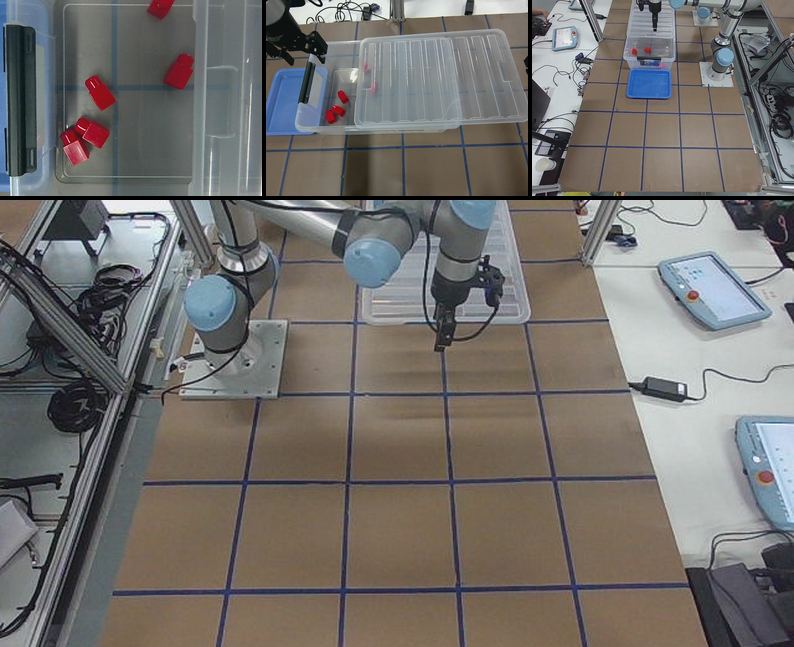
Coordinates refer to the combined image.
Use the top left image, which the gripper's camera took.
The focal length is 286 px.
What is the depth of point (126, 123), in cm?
50.8
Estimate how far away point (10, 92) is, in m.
0.328
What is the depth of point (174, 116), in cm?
50.7
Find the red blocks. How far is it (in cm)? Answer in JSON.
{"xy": [100, 92], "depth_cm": 46.6}
